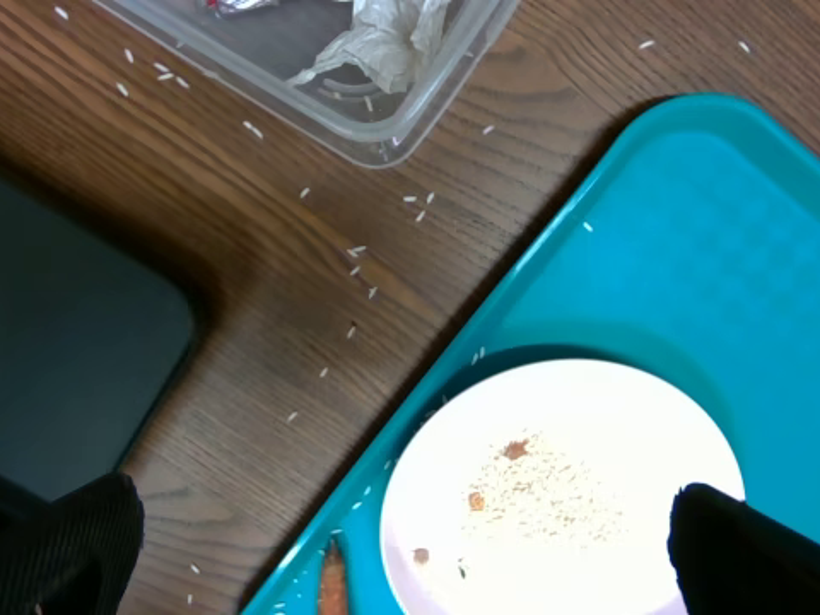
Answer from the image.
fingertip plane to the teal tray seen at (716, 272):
186 millimeters
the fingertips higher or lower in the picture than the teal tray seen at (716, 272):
lower
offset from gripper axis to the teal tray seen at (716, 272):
right by 155 millimeters; down by 33 millimeters
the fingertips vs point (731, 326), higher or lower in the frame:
lower
